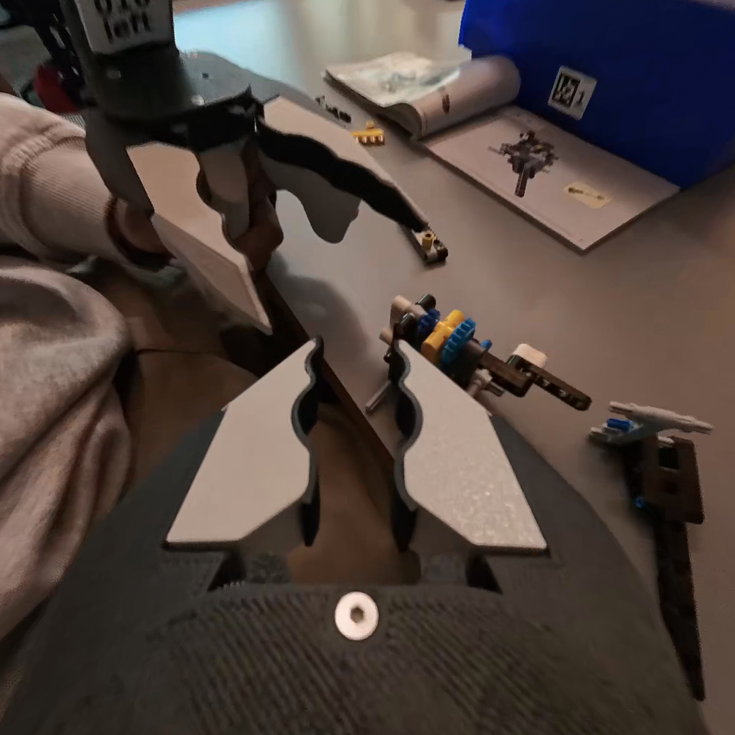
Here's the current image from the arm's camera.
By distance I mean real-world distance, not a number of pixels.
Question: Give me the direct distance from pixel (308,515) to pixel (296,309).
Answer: approx 18.2 cm

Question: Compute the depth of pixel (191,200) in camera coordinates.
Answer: Close to 14.0 cm.

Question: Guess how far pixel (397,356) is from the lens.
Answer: Approximately 12.5 cm.

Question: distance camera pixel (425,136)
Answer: Somewhere near 34.4 cm.

